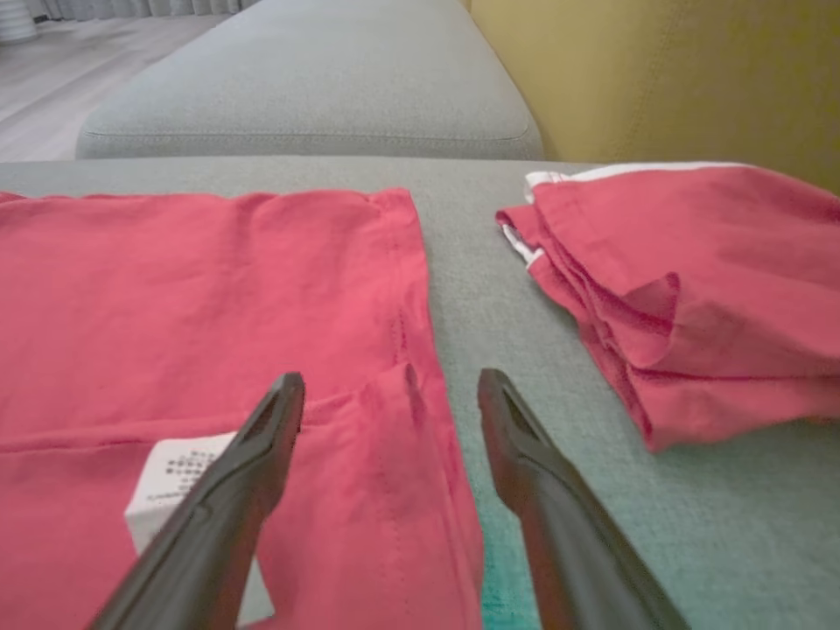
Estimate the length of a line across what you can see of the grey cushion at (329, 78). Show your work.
True span ≈ 48.2 cm
Endpoints: (133, 78), (510, 79)
Span in the image = √((510 - 133)² + (79 - 78)²) = 377 px
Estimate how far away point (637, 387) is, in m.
0.135
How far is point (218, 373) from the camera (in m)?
0.151
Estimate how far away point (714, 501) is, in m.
0.128
